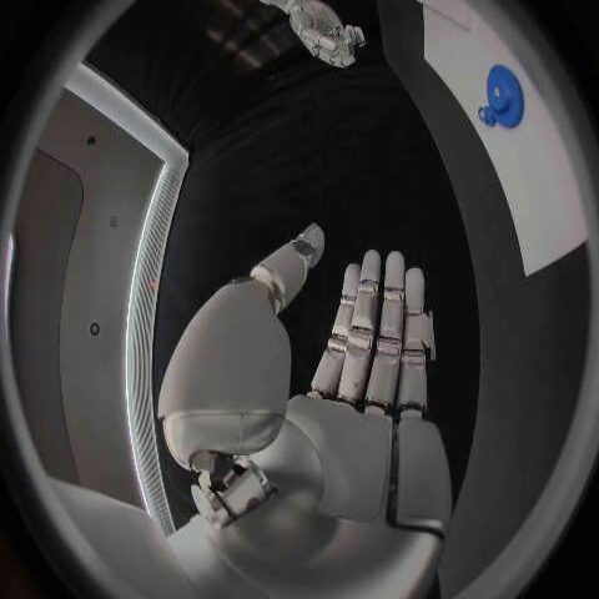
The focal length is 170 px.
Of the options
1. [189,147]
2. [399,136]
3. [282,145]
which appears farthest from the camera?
[189,147]

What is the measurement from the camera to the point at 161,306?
4.013 ft

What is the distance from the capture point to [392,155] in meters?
0.562

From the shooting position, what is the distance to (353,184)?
636 mm

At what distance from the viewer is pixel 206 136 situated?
1189 mm

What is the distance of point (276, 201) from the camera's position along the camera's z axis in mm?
800

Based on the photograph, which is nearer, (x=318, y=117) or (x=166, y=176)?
(x=318, y=117)

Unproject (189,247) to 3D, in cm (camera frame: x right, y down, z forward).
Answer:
(-85.7, -31.5, 109.3)

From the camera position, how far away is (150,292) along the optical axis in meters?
1.121

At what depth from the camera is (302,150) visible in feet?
2.497

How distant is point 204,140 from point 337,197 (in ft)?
5.068

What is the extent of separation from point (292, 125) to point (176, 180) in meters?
1.229

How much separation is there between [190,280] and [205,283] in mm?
199

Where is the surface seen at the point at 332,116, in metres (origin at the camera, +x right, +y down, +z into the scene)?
(0.160, -0.785, 0.702)

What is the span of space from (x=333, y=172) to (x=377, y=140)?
0.244 m

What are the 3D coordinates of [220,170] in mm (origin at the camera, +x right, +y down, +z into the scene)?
(-612, -770, 1038)

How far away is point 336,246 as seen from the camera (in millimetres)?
624

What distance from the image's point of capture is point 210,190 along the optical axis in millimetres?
1057

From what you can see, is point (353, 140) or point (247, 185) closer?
point (353, 140)

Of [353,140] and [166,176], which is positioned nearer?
[353,140]

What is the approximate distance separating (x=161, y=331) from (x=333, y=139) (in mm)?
1726

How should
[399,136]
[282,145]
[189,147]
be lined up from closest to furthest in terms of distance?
[399,136], [282,145], [189,147]

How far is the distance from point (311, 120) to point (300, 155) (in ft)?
0.712
